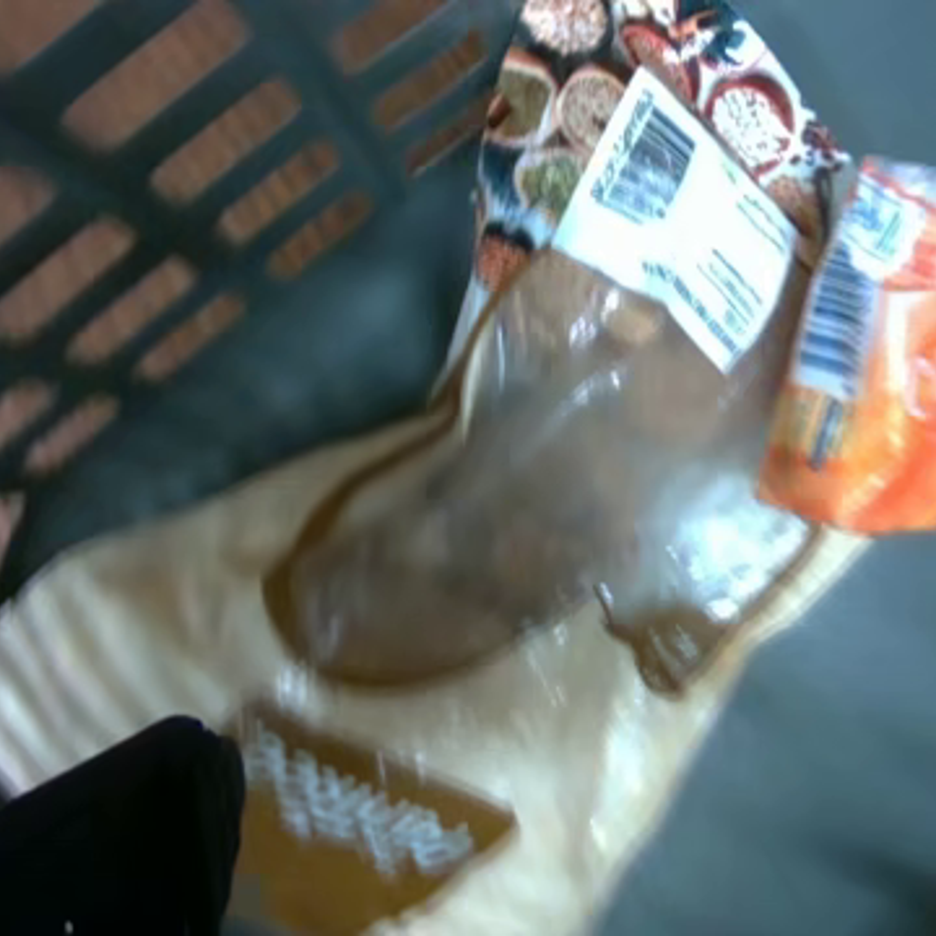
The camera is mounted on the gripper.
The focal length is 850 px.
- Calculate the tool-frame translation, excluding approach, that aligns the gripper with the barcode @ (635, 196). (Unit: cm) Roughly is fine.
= 1 to the right, 5 up
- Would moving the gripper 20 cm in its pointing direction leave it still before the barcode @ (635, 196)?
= No.
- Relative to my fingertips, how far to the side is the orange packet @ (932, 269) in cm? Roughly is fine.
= 6 to the right
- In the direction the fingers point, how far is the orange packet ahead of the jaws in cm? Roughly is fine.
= 9
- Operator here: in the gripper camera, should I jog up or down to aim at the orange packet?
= up
